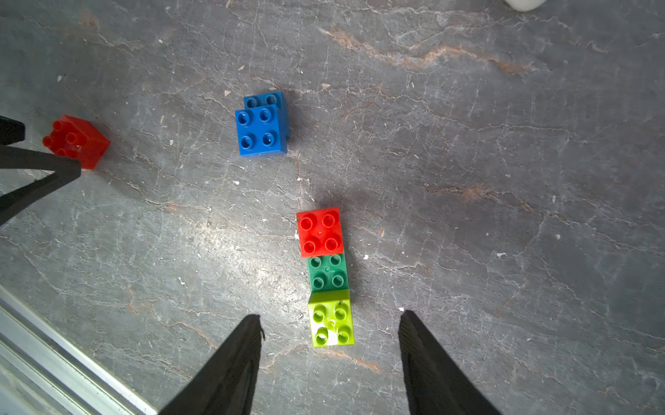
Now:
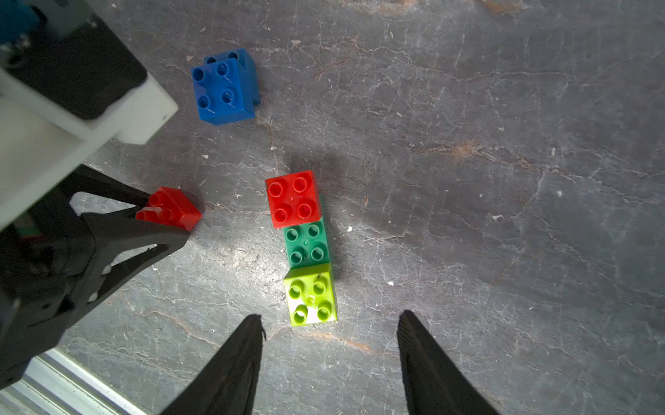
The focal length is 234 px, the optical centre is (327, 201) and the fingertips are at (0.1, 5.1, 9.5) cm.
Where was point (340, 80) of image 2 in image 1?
[364, 122]
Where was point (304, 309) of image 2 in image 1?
[325, 331]
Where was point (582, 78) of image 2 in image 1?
[582, 135]
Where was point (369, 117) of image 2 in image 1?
[388, 157]
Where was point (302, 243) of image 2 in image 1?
[324, 269]
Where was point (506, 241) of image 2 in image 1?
[508, 276]
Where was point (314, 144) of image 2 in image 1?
[337, 177]
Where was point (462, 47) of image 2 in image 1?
[476, 100]
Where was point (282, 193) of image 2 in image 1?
[311, 227]
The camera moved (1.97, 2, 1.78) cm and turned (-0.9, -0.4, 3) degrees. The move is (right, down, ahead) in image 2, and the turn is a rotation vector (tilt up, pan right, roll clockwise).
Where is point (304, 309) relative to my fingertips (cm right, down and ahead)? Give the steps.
Match in image 1: (325, 331)
Lens distortion: small
Corrected for the turn = (325, 331) rotated by (0.9, 0.4, -3) degrees = (333, 326)
Disparity in x = 333 - 304 = 29 px
Pixels from centre = 333 - 327 = 6 px
Depth = (focal length * move right - pixels from centre * move ahead) / disparity = (234 * 1.97 - 6 * 1.78) / 29 = (460.98 - 10.68) / 29 = 450.3 / 29 = 15.5 cm
Right of the camera: about -1.5 cm
Down from the camera: about 6.7 cm
From the fingertips = (right, down, depth) - fingertips = (-1.5, 6.7, 15.5) - (0.1, 5.1, 9.5) = (-1.6, 1.6, 6.0) cm
Is that point where the fingertips would close? no
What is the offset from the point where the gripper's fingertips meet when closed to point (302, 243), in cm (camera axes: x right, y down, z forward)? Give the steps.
Match in image 1: (324, 269)
Lens distortion: small
Corrected for the turn = (324, 269) rotated by (0.9, 0.4, -3) degrees = (329, 265)
Disparity in x = 329 - 302 = 27 px
Pixels from centre = 329 - 327 = 2 px
Depth = (focal length * move right - pixels from centre * move ahead) / disparity = (234 * 1.97 - 2 * 1.78) / 27 = (460.98 - 3.56) / 27 = 457.42 / 27 = 16.9 cm
Right of the camera: about -1.8 cm
Down from the camera: about 2.8 cm
From the fingertips = (right, down, depth) - fingertips = (-1.8, 2.8, 16.9) - (0.1, 5.1, 9.5) = (-1.9, -2.3, 7.4) cm
Is that point where the fingertips would close? no
